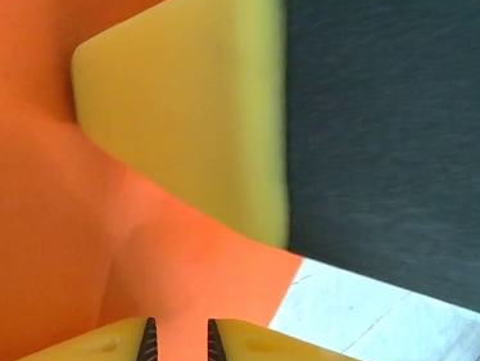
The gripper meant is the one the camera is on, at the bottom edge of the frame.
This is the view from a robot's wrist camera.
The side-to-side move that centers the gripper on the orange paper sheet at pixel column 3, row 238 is 28mm left.
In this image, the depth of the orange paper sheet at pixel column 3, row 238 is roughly 79mm.
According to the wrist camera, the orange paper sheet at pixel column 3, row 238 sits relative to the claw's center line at 26mm up.
